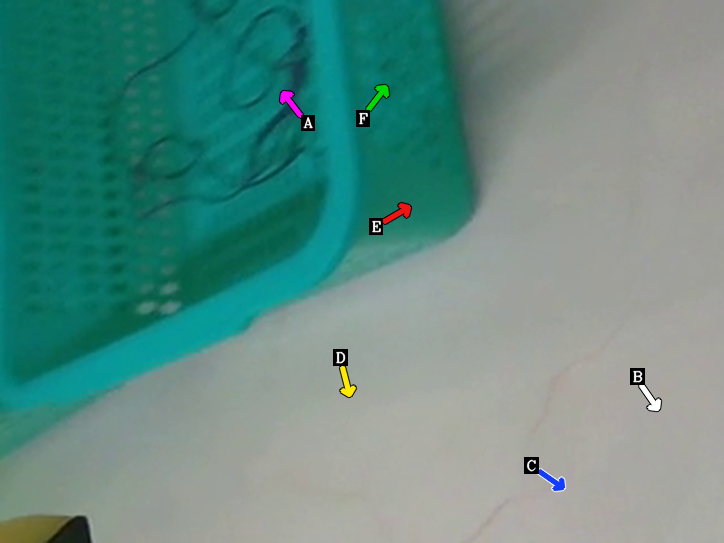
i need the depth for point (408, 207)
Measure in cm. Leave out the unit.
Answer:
31.2
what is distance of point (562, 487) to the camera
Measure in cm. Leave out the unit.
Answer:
32.0
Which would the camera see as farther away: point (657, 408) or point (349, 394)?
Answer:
point (349, 394)
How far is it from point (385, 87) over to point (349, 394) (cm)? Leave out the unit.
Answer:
15.2
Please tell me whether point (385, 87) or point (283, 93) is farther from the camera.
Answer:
point (283, 93)
